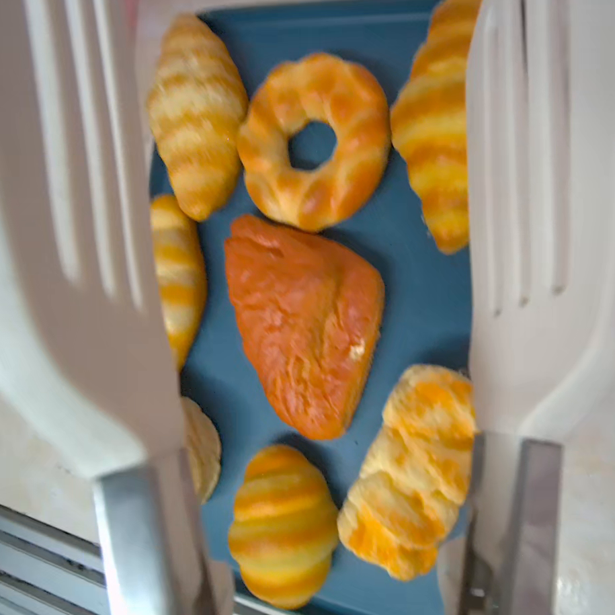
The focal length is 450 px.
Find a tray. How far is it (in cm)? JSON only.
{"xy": [371, 31], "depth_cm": 30.4}
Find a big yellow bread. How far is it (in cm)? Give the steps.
Pixel: (196, 103)
Edge pixels: (183, 211), (206, 25)
Apparent size = √((206 − 183)² + (211 − 25)²) = 187 px
Physical size ≈ 12.2 cm
Depth = focal length × physical size / apparent size = 450 × 12.2 / 187 = 29.4 cm
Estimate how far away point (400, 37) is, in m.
0.298
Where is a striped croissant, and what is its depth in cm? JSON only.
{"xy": [178, 257], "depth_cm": 30.7}
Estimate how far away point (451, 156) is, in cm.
24.5
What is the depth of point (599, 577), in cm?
25.5
